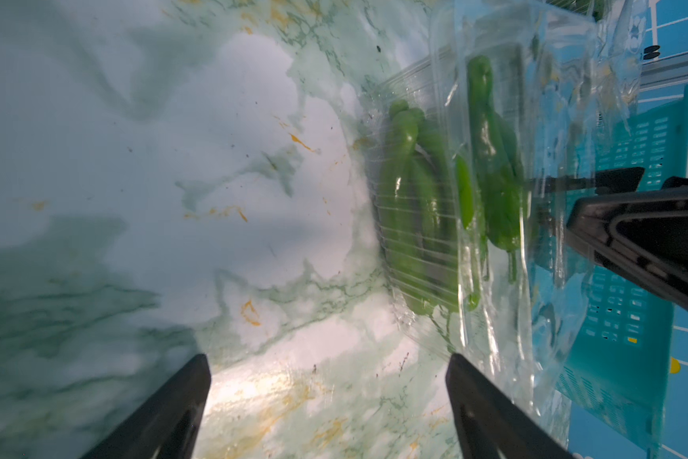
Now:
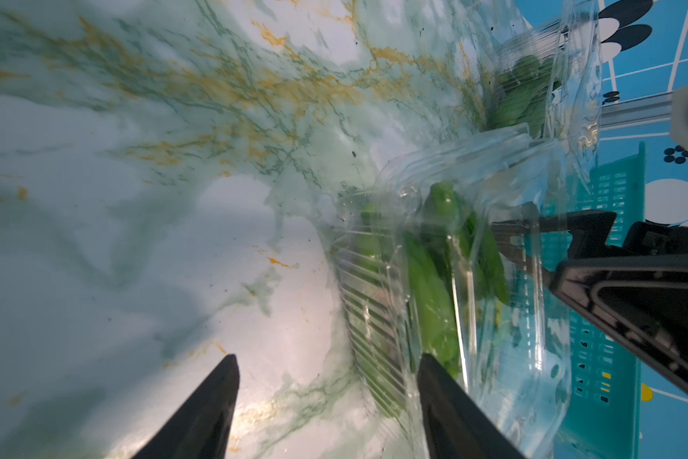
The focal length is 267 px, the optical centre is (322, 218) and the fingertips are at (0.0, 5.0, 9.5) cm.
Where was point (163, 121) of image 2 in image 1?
out of view
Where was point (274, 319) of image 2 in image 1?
[296, 201]
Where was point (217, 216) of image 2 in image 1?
[239, 72]
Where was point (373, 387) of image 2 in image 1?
[402, 284]
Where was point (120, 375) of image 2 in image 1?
[141, 213]
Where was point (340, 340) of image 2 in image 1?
[362, 243]
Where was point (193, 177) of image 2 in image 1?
[214, 23]
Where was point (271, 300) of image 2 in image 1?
[292, 180]
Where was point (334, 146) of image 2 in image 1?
[358, 34]
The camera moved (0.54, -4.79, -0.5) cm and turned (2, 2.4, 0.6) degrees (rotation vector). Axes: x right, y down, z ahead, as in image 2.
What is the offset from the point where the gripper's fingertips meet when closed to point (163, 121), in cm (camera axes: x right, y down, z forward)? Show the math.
Match in image 1: out of view, so can't triangulate
Depth by eye ≈ 9.6 cm
Right of the camera ≈ -5.8 cm
Down from the camera ≈ -3.3 cm
Offset = (right, down, depth) - fingertips = (-5.8, -3.3, 9.6) - (0.0, 5.0, 9.5) = (-5.8, -8.3, 0.1) cm
Is that point where the fingertips would close? no
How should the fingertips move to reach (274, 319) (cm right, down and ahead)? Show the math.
Match in image 1: (296, 201)
Lens distortion: small
Corrected for the turn = (296, 201) rotated by (-2, -2.4, -0.6) degrees = (285, 211)
Shift in y = 211 - 319 = -108 px
Pixels from centre = 211 - 218 = -7 px
Depth = (focal length * move down - pixels from centre * move ahead) / shift = (267 * (-4.79) - (-7) * (-0.5)) / (-108) = (-1278.93 - 3.5) / (-108) = -1282.43 / (-108) = 11.9 cm
Right of the camera ≈ -2.1 cm
Down from the camera ≈ 4.2 cm
Offset = (right, down, depth) - fingertips = (-2.1, 4.2, 11.9) - (0.0, 5.0, 9.5) = (-2.1, -0.8, 2.4) cm
Is that point where the fingertips would close? no
